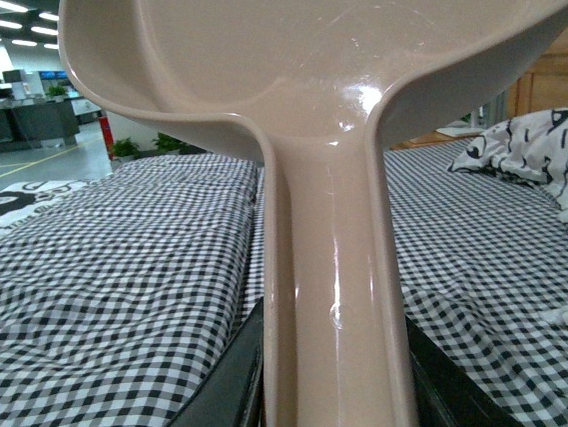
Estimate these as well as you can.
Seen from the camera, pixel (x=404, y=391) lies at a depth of 6.9 centimeters.
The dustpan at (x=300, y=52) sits 17.5 centimeters from the camera.
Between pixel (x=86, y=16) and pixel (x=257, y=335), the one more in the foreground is pixel (x=257, y=335).
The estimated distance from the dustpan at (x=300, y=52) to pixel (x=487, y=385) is 43.5 centimeters.
